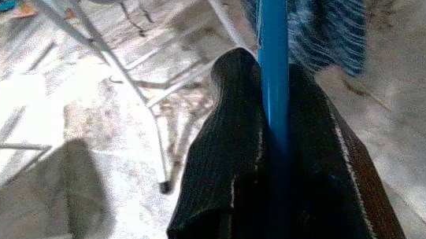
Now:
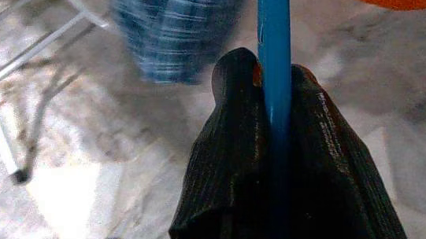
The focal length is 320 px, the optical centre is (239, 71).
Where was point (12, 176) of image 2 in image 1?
[160, 185]
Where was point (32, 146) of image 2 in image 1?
[177, 161]
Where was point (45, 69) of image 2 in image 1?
[195, 91]
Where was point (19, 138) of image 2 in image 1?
[168, 151]
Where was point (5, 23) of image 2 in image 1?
[170, 48]
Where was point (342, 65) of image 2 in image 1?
out of view
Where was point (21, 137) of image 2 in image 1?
[170, 150]
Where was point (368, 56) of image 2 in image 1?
out of view
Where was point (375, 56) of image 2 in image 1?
out of view
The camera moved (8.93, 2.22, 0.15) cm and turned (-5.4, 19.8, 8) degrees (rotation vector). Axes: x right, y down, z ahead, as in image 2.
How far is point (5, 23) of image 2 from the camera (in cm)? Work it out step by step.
Same point in image 1: (170, 48)
Lens distortion: small
Without the rotation = (170, 48) rotated by (5.4, -19.8, -8) degrees = (32, 31)
Shift in x = 32 - 5 = 27 px
Pixels from centre = 32 - 239 = -207 px
Depth = (focal length × move right - pixels from centre × move ahead) / shift = (320 × 8.93 - (-207) × 0.15) / 27 = (2857.6 - (-31.05)) / 27 = 2888.65 / 27 = 107.0 cm
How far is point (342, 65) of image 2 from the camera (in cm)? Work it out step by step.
Same point in image 1: out of view, so can't triangulate
Estimated depth ≈ 84.6 cm
